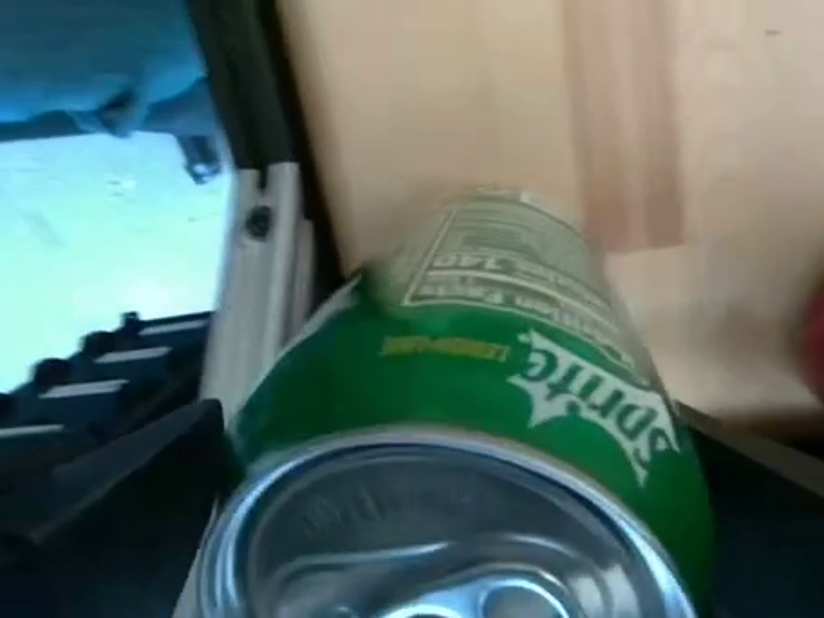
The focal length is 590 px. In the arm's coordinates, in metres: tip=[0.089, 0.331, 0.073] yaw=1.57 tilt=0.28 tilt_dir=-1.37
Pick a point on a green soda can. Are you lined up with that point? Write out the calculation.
Green soda can: at (468, 512)
Where the gripper would land: (445, 421)
Gap right in the image ≈ 0.009 m
Gap up in the image ≈ 0.010 m, after correcting for the viewing angle (in raw pixels, the point is below the landing spot)
Image right, in the arm's axes = (cos(yaw), sin(yaw)) = (cos(1.57), sin(1.57)) = (0.001, 1.000)
Image up, in the arm's axes = (-sin(yaw), cos(yaw)) = (-1.000, 0.001)
Move = gap right · image right + gap up · image up = 0.009 · (0.001, 1.000) + 0.010 · (-1.000, 0.001) = (-0.010, 0.009) m
New position = tip + move = (0.089, 0.331) + (-0.010, 0.009) = (0.079, 0.340) m
Distance to move = √((-0.010)² + 0.009²) = 0.013 m
Lined up (within 0.02 m)? 0.013 < 0.02, so yes
